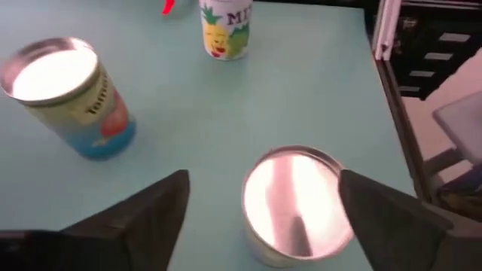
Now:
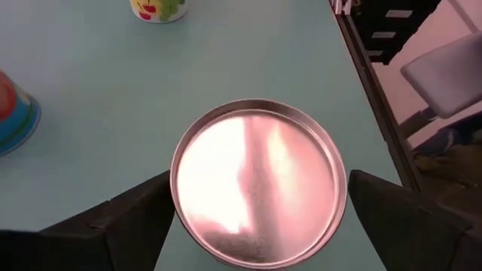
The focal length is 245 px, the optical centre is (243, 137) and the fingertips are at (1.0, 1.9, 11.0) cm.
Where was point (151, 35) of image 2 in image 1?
[218, 70]
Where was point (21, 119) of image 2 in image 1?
[128, 132]
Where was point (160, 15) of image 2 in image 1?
[227, 54]
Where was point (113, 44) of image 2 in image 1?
[190, 76]
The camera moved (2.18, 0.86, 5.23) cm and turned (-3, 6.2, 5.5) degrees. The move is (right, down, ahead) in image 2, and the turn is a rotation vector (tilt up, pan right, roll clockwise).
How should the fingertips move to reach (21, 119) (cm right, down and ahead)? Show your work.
Same point in image 1: (128, 132)
Lens distortion: small
With the camera's turn undone = (128, 132) rotated by (3, -6.2, -5.5) degrees = (93, 132)
Disparity in x = 93 - 21 = 72 px
Pixels from centre = 93 - 243 = -150 px
Depth = (focal length * move right - pixels from centre * move ahead) / disparity = (245 * 2.18 - (-150) * 5.23) / 72 = (534.1 - (-784.5)) / 72 = 1318.6 / 72 = 18.3 cm
Right of the camera: about -16.8 cm
Down from the camera: about -1.4 cm
From the fingertips = (right, down, depth) - fingertips = (-16.8, -1.4, 18.3) - (1.0, 1.9, 11.0) = (-17.8, -3.3, 7.3) cm
Between the fingers? no
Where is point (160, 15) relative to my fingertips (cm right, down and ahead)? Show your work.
Same point in image 1: (227, 54)
Lens distortion: small
With the camera's turn undone = (227, 54) rotated by (3, -6.2, -5.5) degrees = (191, 41)
Disparity in x = 191 - 160 = 31 px
Pixels from centre = 191 - 243 = -52 px
Depth = (focal length * move right - pixels from centre * move ahead) / disparity = (245 * 2.18 - (-52) * 5.23) / 31 = (534.1 - (-271.96)) / 31 = 806.06 / 31 = 26.0 cm
Right of the camera: about -8.9 cm
Down from the camera: about -13.1 cm
From the fingertips = (right, down, depth) - fingertips = (-8.9, -13.1, 26.0) - (1.0, 1.9, 11.0) = (-9.9, -15.0, 15.0) cm
Between the fingers? no
